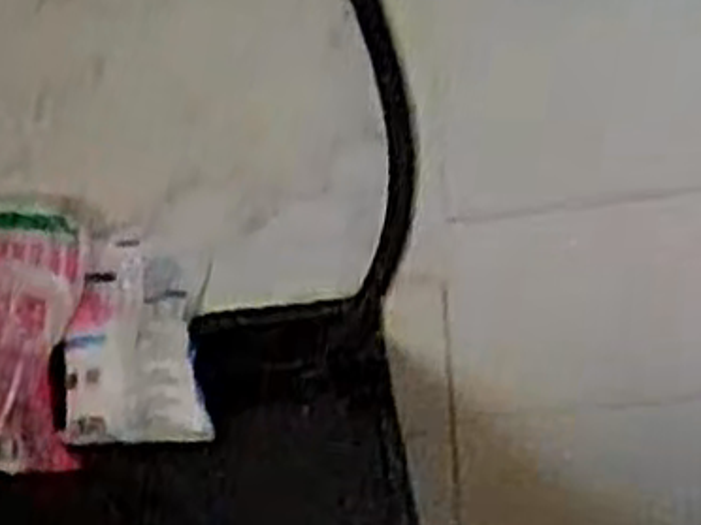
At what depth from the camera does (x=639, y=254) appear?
3.711 ft

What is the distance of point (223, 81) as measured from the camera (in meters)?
1.118

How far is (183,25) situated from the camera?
3.575 feet

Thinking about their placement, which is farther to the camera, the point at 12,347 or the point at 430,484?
the point at 430,484

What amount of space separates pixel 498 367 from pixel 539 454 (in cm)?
10.1

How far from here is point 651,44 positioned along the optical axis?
1.044 m

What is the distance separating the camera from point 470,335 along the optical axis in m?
1.154

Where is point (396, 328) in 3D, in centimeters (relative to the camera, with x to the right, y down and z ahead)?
(3.9, 5.6, 112.9)

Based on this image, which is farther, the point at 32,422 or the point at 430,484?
the point at 430,484

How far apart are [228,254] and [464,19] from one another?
0.277 metres

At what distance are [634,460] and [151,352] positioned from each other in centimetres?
46.6

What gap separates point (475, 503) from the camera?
121.8cm

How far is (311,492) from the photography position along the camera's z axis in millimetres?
1149

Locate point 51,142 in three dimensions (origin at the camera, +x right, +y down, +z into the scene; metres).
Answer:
(-0.255, -0.103, 1.132)

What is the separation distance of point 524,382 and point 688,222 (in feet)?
0.665

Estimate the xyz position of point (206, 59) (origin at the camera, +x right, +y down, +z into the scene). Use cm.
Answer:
(-12.0, -16.9, 110.7)

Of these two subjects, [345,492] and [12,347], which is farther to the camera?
[345,492]

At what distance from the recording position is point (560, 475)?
1231 mm

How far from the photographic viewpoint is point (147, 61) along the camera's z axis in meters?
1.111

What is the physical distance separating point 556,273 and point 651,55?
7.90 inches

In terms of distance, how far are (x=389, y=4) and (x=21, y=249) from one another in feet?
1.162
